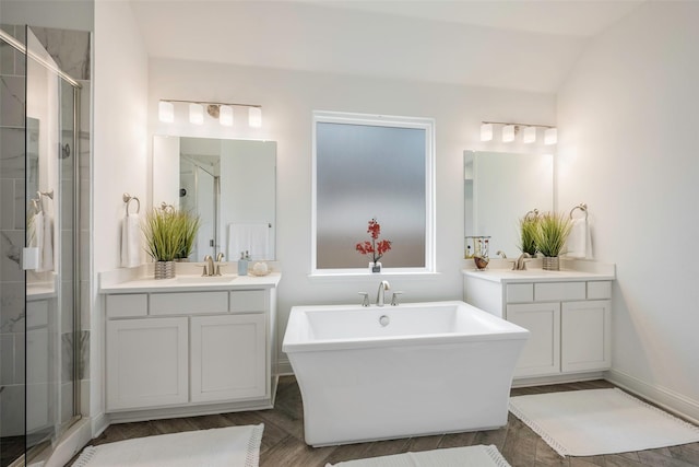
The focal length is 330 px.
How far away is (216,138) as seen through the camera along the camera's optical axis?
271 centimetres

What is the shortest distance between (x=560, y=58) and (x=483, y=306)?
2.32 m

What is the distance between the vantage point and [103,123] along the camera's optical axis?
6.61ft

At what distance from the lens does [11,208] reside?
1.66 metres

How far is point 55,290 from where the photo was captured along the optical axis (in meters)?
1.75

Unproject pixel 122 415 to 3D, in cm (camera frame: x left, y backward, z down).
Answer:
(143, -207, 114)

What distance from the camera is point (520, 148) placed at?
3.20 metres

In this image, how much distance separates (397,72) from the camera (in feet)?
9.41

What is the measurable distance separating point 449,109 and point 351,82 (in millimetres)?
938

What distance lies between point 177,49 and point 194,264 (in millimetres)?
1691

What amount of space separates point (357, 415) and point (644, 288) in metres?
2.29

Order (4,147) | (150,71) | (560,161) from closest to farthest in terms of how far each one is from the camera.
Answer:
(4,147)
(150,71)
(560,161)

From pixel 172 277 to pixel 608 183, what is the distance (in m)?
3.56

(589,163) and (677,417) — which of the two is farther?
(589,163)

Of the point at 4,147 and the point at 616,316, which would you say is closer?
the point at 4,147

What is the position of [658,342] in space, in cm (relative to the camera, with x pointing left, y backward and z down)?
(-219, -233, 78)

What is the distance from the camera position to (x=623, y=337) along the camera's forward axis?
2.58m

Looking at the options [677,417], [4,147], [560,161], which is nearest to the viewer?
[4,147]

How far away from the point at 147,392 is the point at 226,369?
1.57 feet

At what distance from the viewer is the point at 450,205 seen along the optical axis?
3033 mm

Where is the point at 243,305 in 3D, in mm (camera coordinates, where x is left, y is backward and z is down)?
(697, -2150, 472)

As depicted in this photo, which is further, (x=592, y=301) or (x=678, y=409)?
(x=592, y=301)

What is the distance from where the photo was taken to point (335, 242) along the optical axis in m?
3.06
